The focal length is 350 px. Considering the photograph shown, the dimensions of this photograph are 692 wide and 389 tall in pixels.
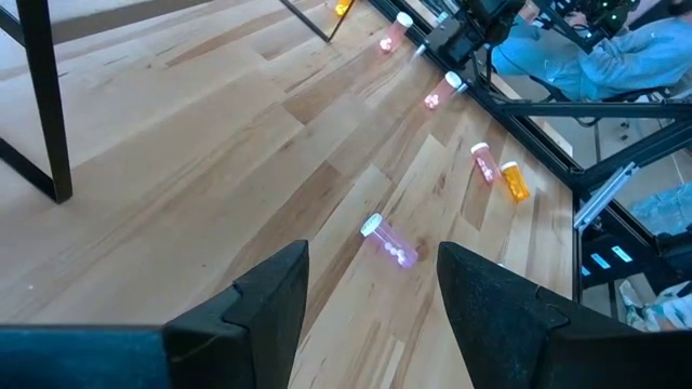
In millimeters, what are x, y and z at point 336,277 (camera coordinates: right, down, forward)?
(-11, 75, 332)

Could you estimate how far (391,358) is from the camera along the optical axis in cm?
32.0

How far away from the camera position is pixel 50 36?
0.481ft

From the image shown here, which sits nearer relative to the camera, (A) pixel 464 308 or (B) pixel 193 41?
(A) pixel 464 308

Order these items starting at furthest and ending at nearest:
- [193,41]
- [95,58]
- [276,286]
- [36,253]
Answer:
[193,41]
[95,58]
[36,253]
[276,286]

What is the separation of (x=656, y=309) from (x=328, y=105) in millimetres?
2827

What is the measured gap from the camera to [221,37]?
0.408 metres

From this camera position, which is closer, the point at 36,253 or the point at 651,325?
the point at 36,253

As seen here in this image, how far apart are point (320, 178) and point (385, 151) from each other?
0.117 m

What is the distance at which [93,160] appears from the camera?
273 millimetres

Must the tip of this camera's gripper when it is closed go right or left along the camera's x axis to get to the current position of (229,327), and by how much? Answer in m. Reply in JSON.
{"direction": "left", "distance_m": 0.029}

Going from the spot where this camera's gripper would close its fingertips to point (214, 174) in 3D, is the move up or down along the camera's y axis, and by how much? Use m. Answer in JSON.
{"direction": "up", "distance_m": 0.040}

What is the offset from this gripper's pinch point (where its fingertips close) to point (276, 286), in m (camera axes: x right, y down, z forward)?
(-0.025, -0.001, -0.037)

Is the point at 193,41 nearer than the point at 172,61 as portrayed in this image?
No

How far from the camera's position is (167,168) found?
300mm

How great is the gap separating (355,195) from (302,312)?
30.0 centimetres

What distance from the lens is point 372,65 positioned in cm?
54.6

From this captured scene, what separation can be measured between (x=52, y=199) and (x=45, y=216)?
1.3 centimetres

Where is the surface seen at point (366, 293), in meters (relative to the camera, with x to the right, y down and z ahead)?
(0.017, 0.093, 0.339)

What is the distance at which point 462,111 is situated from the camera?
619mm

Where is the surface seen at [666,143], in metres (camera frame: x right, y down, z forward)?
(0.526, -0.090, 0.572)

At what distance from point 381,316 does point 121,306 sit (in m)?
0.214

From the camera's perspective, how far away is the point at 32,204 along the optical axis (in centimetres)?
24.2

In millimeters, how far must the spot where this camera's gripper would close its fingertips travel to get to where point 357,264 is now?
245

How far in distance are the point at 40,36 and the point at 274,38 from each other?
344 mm

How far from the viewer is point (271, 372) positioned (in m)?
0.067

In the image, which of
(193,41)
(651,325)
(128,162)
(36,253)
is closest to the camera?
(36,253)
